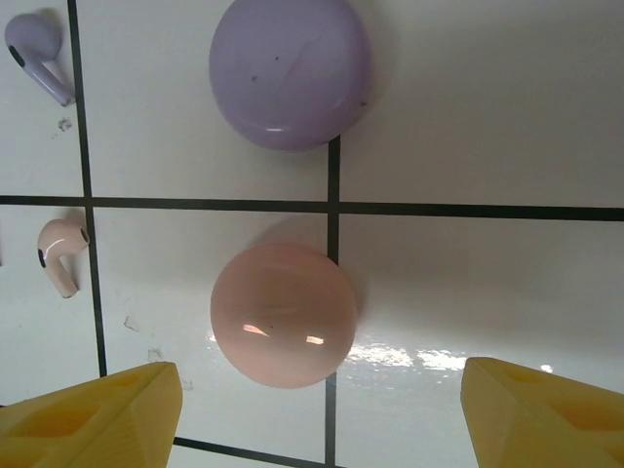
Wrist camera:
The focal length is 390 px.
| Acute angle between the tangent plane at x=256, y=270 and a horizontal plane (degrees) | 35 |
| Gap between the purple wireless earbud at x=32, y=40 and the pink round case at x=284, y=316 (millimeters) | 89 |
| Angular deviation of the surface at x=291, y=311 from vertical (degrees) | 79 |
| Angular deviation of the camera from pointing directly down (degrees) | 16 |
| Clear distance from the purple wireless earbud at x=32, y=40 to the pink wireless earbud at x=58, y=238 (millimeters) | 43 |
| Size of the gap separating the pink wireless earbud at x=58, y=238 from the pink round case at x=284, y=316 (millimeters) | 63 |
